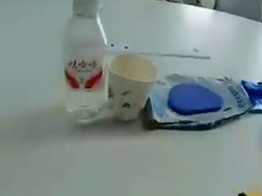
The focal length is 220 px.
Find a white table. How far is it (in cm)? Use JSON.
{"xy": [91, 186], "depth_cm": 23.7}
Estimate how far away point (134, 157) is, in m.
0.278
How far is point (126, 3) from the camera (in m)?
0.869
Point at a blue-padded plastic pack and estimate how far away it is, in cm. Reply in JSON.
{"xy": [198, 103], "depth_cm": 36.2}
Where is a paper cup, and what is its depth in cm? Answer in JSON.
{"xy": [131, 84], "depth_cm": 27.8}
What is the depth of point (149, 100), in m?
0.338
